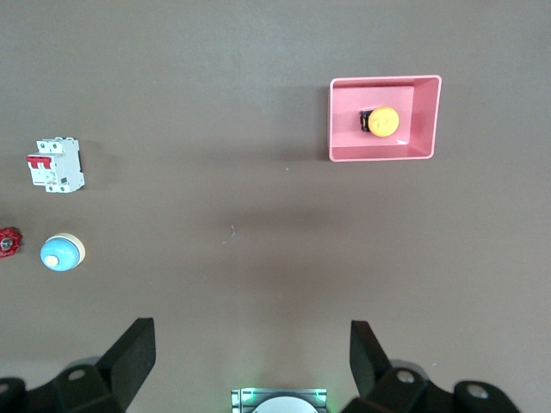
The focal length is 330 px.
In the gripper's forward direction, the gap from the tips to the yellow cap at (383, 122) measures 28 centimetres.
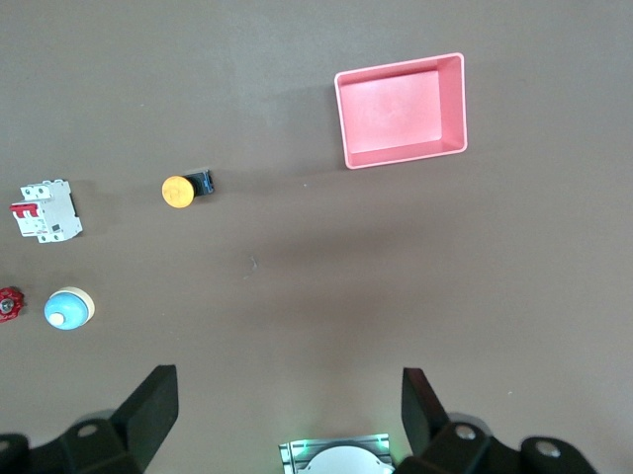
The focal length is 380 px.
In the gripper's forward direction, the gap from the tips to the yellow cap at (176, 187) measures 31 centimetres.
